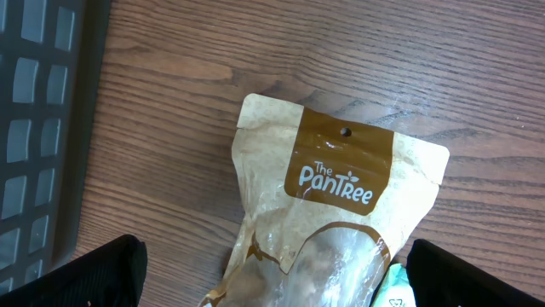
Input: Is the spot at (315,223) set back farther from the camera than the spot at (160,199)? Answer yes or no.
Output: no
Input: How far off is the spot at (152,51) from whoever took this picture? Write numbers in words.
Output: nine inches
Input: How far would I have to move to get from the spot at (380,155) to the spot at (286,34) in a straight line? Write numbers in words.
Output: four inches
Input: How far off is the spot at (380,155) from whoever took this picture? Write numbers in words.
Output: eight inches
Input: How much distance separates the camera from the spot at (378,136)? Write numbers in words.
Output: eight inches
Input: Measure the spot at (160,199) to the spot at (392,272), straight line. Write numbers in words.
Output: eight inches
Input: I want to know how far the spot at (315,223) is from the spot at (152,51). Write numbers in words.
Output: seven inches
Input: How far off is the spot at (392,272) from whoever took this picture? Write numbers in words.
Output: eight inches
